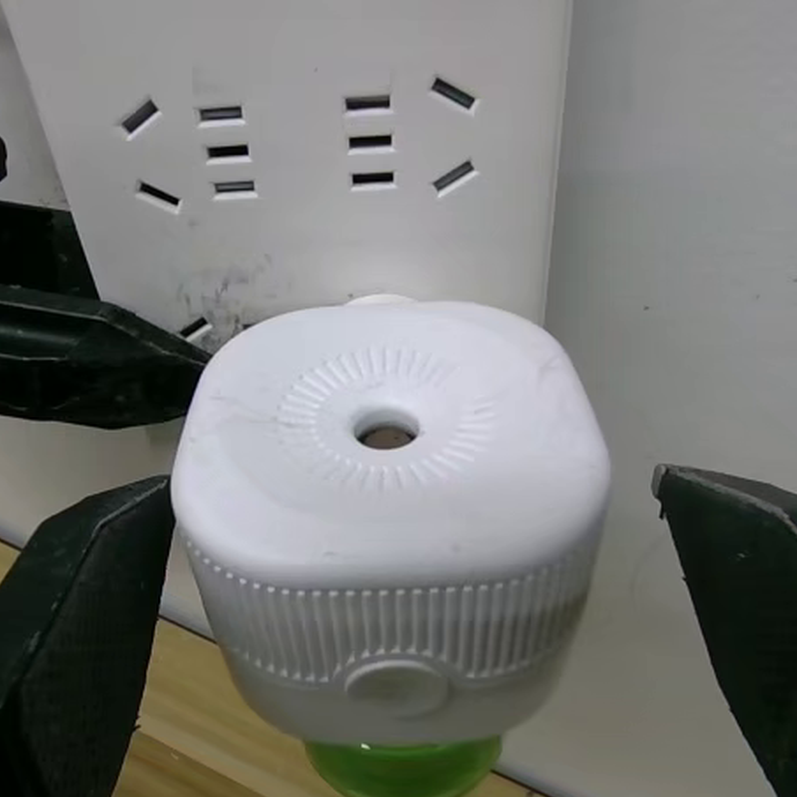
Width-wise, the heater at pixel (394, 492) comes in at 5.4 centimetres.
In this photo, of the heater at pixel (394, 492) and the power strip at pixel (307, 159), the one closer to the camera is the heater.
